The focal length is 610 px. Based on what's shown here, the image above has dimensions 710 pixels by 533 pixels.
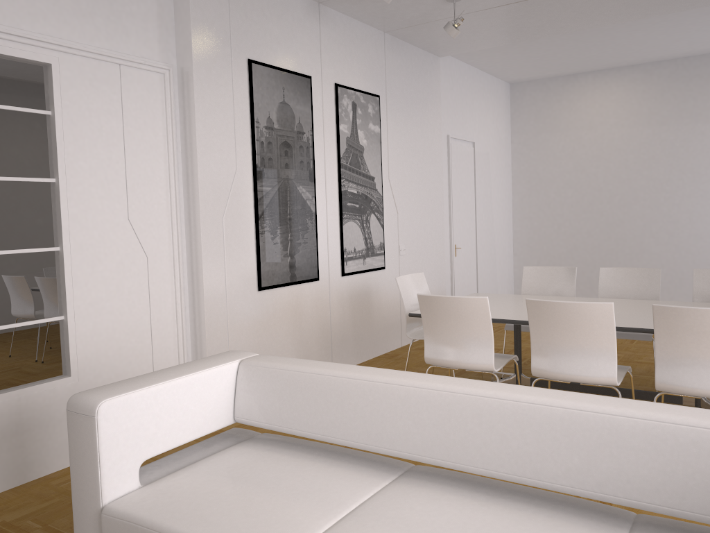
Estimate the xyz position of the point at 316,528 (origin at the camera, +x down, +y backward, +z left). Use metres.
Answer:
(0.80, -1.80, 0.11)

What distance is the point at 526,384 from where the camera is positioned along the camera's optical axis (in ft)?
15.1

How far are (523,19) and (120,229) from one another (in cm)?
439

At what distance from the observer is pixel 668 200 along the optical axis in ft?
29.0

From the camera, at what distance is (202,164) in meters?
4.31

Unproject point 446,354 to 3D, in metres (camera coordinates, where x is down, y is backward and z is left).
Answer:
(0.64, -3.89, -0.58)

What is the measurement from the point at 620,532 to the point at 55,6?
3820 mm

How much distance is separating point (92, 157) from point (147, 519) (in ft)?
8.37

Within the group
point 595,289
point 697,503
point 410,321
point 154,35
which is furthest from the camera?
point 595,289

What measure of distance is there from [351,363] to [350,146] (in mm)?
2060

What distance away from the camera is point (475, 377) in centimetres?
533

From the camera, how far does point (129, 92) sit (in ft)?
13.1

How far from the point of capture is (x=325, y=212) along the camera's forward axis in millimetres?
5524

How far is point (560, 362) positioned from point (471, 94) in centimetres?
594

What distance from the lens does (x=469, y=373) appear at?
5.48 meters

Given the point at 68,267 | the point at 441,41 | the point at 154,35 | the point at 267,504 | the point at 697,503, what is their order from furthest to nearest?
the point at 441,41 → the point at 154,35 → the point at 68,267 → the point at 267,504 → the point at 697,503

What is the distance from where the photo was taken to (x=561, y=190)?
9650 mm

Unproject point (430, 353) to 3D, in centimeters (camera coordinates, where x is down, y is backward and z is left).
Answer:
(64, -397, -49)

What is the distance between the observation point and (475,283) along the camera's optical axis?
8.78m

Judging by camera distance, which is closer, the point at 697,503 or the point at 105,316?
the point at 697,503

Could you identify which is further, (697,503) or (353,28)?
(353,28)

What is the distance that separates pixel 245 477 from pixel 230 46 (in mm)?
3366

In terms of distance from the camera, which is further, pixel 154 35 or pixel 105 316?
pixel 154 35
